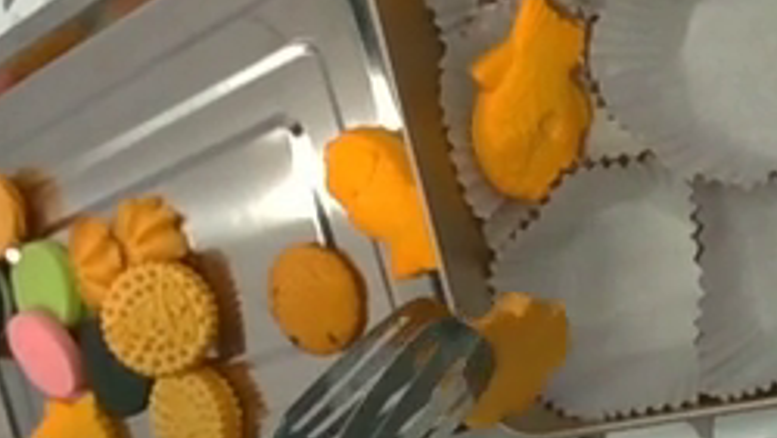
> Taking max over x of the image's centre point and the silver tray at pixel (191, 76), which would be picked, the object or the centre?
the centre
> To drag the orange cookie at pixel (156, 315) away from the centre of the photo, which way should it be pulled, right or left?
left
